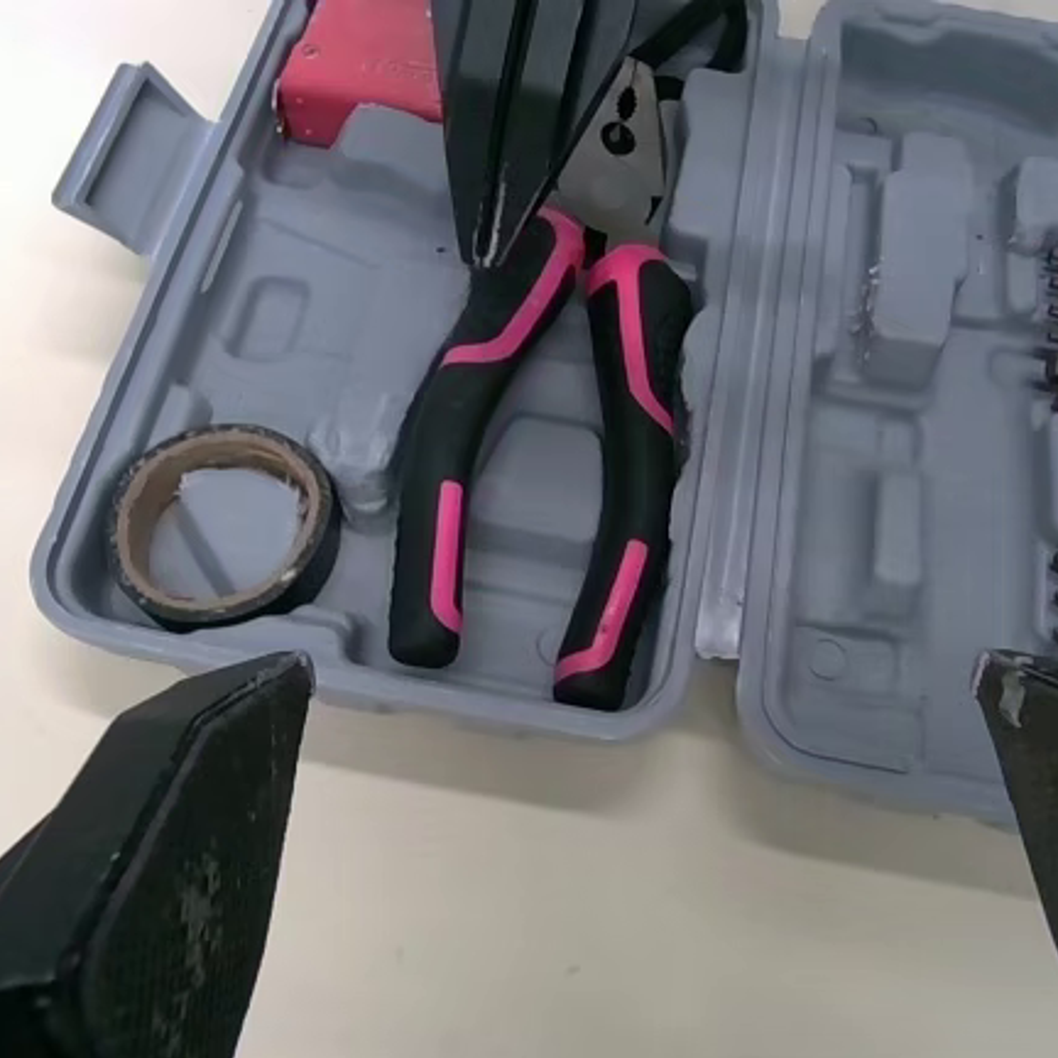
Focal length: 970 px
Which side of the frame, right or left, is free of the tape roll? Right
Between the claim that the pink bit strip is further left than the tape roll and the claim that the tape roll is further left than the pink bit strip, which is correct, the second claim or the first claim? The second claim
